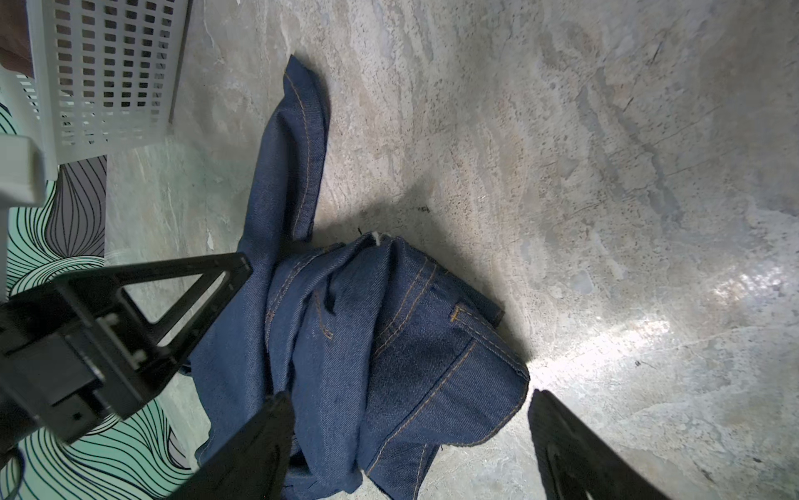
(1) Please report the distance between the lens and the white perforated basket at (104, 46). Report lengths in inches.
Solution: 9.3
(2) Along the direction of approach, how far does the cloth at (351, 325) lie ahead of the tips (inches)?
Solution: 2.6
(3) How much do the fingers need to go left or right to get in line with the white perforated basket at (104, 46) (inches)?
Solution: 10.0 left
